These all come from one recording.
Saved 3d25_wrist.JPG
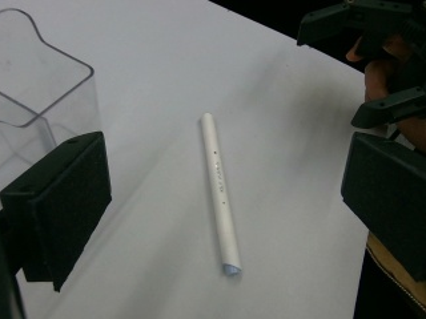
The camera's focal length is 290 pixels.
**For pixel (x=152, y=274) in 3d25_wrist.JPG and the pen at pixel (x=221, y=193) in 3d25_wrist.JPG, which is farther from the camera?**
pen at pixel (x=221, y=193) in 3d25_wrist.JPG

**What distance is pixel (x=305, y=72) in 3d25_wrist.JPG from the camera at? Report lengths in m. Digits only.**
0.361

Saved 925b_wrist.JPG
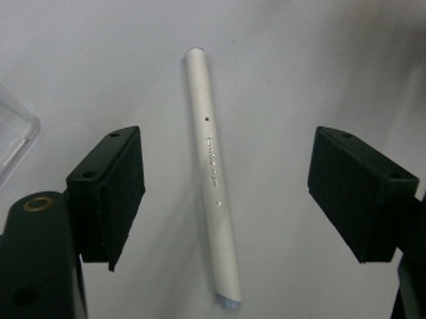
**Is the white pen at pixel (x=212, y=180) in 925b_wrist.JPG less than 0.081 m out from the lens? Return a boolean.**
false

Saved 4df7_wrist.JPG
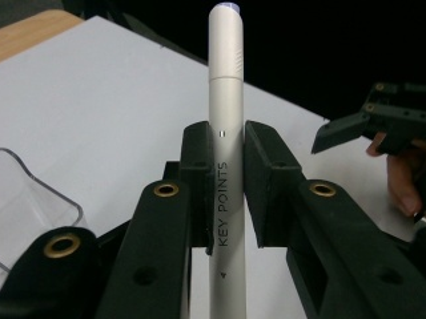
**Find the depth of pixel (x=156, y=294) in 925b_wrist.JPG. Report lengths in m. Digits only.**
0.150

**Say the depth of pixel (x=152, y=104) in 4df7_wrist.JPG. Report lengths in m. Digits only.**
0.350

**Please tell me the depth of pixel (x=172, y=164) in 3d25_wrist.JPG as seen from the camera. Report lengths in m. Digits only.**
0.252

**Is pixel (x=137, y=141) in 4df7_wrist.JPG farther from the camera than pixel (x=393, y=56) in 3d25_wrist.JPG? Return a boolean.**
true

